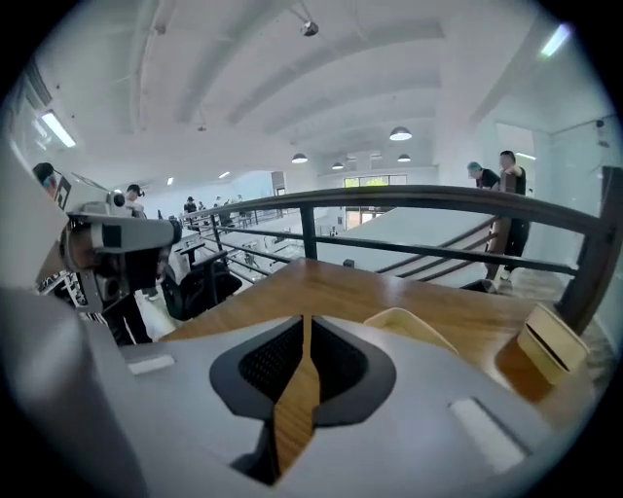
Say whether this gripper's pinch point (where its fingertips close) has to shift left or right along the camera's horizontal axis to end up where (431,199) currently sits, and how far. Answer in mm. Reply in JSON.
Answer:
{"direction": "right", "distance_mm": 385}

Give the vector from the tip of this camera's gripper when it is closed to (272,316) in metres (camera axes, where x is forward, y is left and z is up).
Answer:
(0.230, 0.090, -0.115)

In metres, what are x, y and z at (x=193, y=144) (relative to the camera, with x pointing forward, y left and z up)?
(2.810, 3.178, 2.806)

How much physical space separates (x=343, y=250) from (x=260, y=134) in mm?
4482

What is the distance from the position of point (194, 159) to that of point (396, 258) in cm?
523.6

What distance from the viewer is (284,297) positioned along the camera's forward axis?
1.330 feet

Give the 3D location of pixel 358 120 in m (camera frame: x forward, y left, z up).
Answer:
(3.170, -1.298, 3.532)

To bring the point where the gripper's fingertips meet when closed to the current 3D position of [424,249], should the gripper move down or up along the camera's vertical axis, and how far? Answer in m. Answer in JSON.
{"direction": "up", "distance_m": 0.050}

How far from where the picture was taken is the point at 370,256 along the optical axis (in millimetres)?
2076

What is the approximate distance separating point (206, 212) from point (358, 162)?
17.250 feet

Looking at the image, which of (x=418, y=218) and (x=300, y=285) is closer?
(x=300, y=285)

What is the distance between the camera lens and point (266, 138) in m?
4.023

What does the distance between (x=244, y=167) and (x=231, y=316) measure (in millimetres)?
4961

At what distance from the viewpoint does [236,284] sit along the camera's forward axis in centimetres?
101.7

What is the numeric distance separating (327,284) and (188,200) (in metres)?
5.230

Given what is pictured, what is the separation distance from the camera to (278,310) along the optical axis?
1.165 feet

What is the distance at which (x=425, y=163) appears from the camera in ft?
13.027

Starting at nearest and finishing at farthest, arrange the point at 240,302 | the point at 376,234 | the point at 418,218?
1. the point at 240,302
2. the point at 418,218
3. the point at 376,234

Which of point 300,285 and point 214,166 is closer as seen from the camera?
point 300,285

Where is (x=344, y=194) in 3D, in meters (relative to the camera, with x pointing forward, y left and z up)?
(0.523, -0.122, 0.204)

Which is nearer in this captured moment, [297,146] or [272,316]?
[272,316]

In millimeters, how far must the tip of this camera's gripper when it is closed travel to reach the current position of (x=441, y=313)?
362

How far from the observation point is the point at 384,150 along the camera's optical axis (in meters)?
4.400

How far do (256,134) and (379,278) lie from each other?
530.6 centimetres

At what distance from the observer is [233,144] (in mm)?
3504

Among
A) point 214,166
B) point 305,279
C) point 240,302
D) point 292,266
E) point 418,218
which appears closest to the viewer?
point 240,302

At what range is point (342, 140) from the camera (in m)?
4.275
